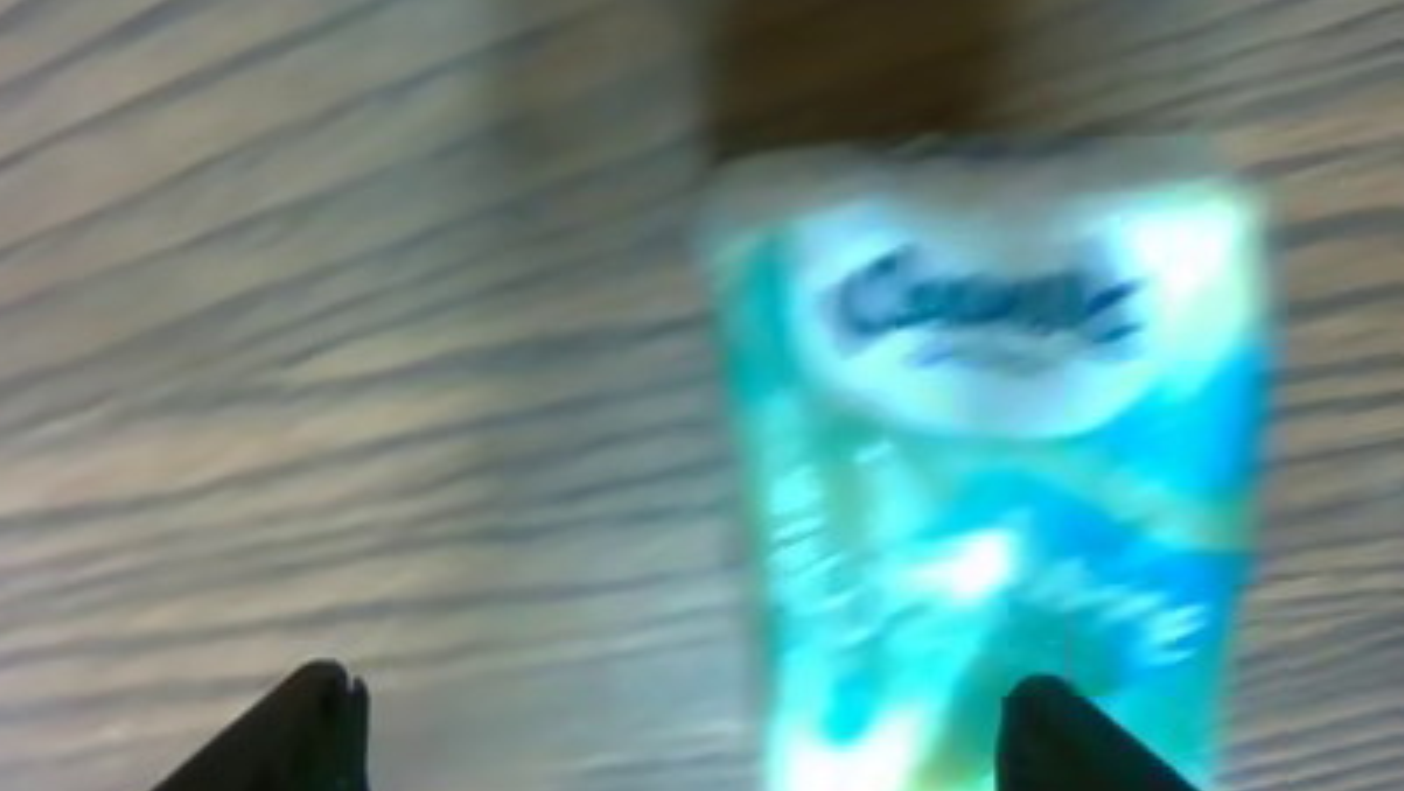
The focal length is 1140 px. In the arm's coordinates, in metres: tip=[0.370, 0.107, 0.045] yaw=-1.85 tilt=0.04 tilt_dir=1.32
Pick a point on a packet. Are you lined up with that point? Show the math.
Packet: at (989, 495)
Where the gripper would land: (728, 541)
Gap right in the picture ≈ 0.025 m
Gap up in the picture ≈ 0.009 m
Picture right, in the arm's axes = (cos(yaw), sin(yaw)) = (cos(-1.85), sin(-1.85)) = (-0.276, -0.961)
Picture up, in the arm's axes = (-sin(yaw), cos(yaw)) = (0.961, -0.276)
Move = gap right × picture right + gap up × picture up = 0.025 × (-0.276, -0.961) + 0.009 × (0.961, -0.276) = (0.002, -0.027) m
Goal = tip + move = (0.370, 0.107) + (0.002, -0.027) = (0.372, 0.080) m
Distance to move = √(0.002² + (-0.027)²) = 0.027 m
Lined up (within 0.02 m)? 0.027 ≥ 0.02, so no
